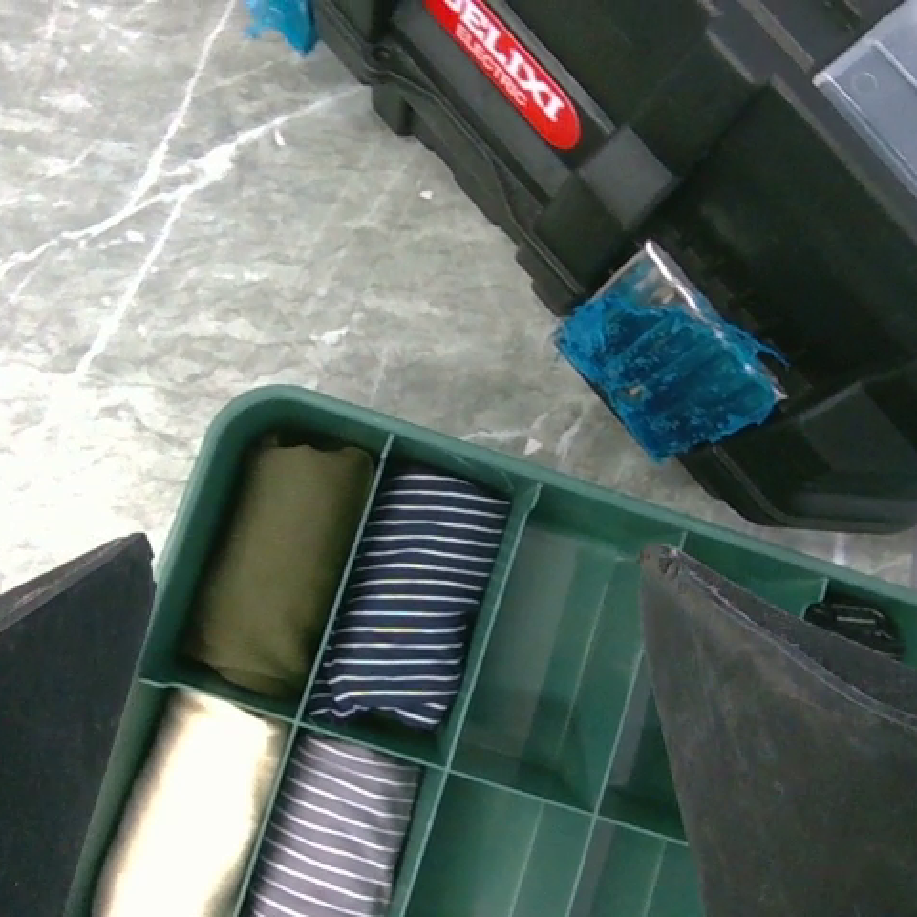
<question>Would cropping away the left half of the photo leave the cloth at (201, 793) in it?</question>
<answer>No.</answer>
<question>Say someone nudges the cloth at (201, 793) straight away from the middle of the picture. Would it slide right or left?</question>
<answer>Left.</answer>
